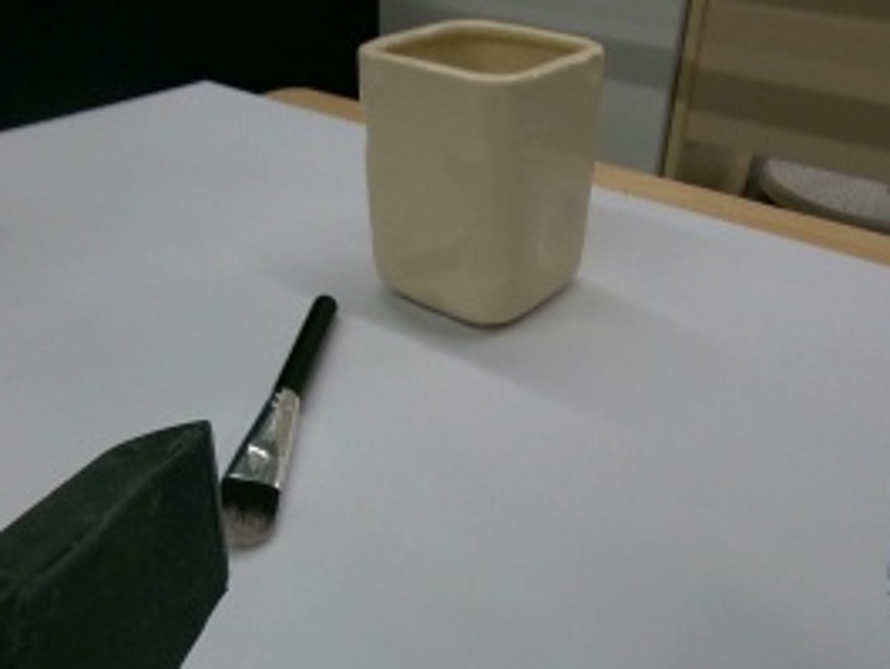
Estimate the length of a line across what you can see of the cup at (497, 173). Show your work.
Real size ≈ 9.5 cm
Endpoints: (367, 173), (592, 173)
Size in pixels = 592 − 367 = 225 px
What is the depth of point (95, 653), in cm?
6.6
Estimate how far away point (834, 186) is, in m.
1.796
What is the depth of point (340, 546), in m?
0.222
